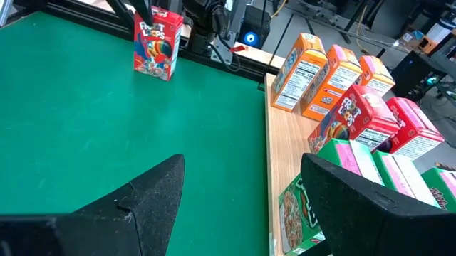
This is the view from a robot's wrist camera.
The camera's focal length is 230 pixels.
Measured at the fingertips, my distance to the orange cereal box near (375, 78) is 36.1 centimetres.
